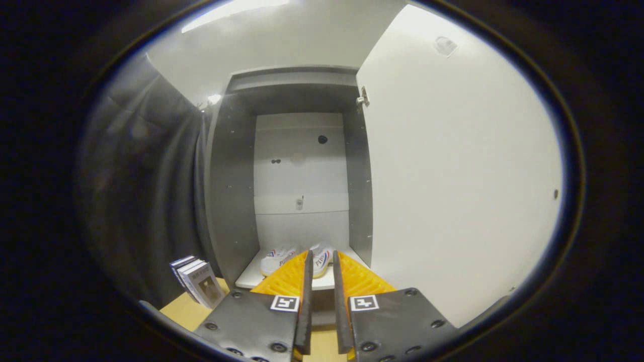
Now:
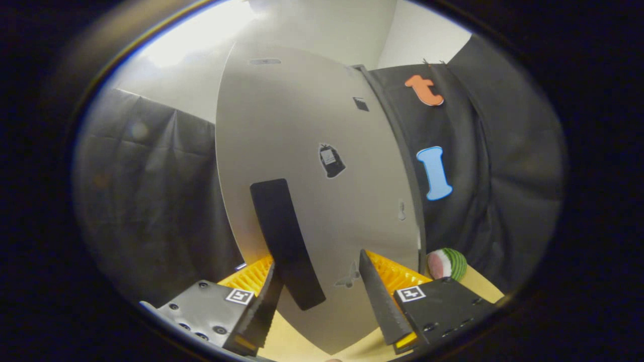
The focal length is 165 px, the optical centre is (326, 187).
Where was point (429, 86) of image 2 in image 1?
hidden
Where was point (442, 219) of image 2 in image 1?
hidden
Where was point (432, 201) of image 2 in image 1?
hidden
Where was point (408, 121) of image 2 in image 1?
hidden
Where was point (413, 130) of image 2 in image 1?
hidden
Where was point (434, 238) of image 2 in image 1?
hidden
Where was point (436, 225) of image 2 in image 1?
hidden
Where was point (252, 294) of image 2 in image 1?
on the gripper
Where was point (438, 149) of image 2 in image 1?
hidden
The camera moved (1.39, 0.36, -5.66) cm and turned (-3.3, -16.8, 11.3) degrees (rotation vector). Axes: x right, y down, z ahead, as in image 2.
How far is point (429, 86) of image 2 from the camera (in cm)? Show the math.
In image 1: hidden, so can't triangulate
Depth ≈ 63.6 cm
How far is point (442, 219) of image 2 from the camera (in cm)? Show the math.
In image 1: hidden, so can't triangulate
Depth ≈ 71.9 cm
